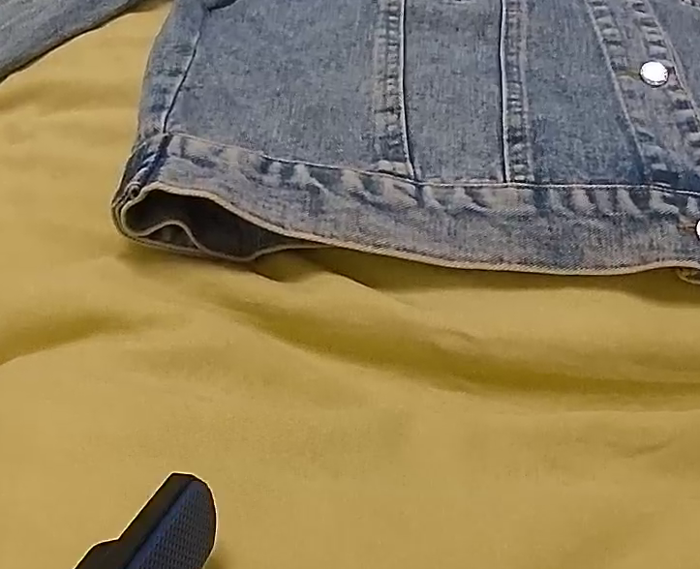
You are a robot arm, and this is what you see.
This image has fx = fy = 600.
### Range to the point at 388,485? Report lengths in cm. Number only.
19.4

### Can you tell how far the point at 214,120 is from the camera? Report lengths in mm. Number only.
280

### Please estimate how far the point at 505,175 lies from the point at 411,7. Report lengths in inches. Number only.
5.6

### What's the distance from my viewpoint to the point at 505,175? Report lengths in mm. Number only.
261

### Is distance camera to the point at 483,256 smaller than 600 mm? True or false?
true

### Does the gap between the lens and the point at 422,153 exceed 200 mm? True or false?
true

